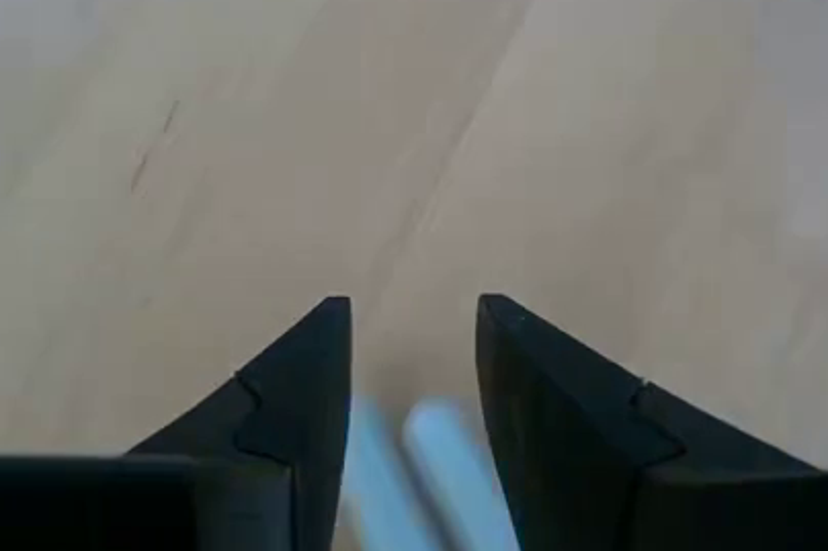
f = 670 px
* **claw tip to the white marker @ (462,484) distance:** 3.6cm
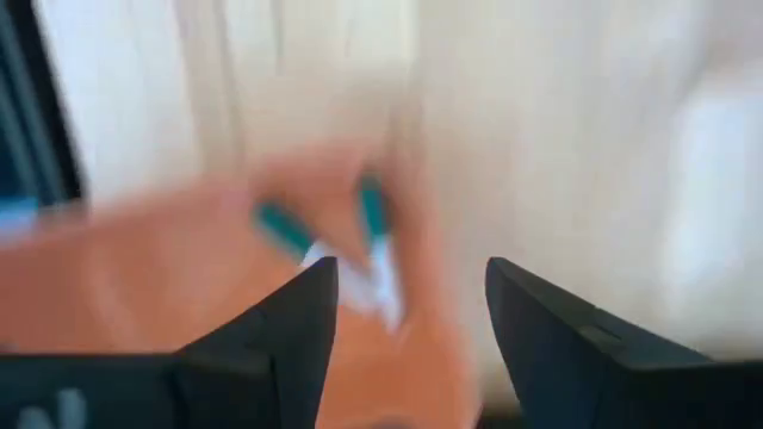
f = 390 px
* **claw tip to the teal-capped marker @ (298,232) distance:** 12.0cm
